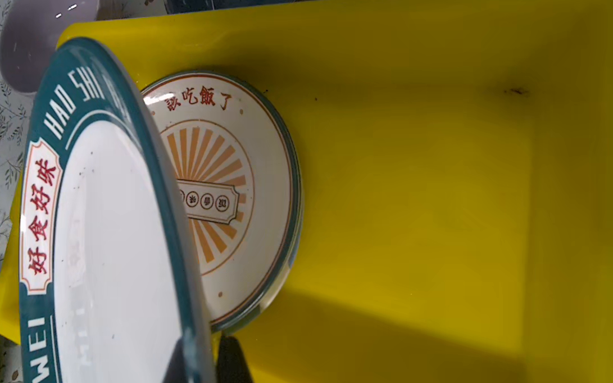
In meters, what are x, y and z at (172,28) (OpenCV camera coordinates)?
(-0.095, -0.110, 0.248)

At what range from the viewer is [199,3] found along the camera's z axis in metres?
0.316

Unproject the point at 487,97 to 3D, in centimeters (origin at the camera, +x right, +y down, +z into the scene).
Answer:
(11.5, -6.1, 28.3)

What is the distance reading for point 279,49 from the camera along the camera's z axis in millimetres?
262

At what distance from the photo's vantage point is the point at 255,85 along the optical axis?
0.322 m

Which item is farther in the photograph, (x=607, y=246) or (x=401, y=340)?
(x=401, y=340)

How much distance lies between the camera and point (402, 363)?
27.8 centimetres

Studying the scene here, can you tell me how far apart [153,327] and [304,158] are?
0.197 metres

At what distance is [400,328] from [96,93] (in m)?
0.235

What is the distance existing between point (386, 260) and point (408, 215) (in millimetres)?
32

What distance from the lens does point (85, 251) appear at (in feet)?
0.541

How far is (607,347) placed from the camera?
0.580 feet

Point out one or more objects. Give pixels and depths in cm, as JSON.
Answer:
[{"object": "lettered plate", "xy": [110, 259], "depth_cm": 15.1}]

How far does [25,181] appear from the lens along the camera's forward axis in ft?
0.572

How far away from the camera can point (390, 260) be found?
0.286 meters

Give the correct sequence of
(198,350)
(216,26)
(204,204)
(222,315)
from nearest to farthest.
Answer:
(198,350)
(216,26)
(222,315)
(204,204)

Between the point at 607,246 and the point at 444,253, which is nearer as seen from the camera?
the point at 607,246

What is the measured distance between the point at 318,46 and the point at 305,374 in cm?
21.3
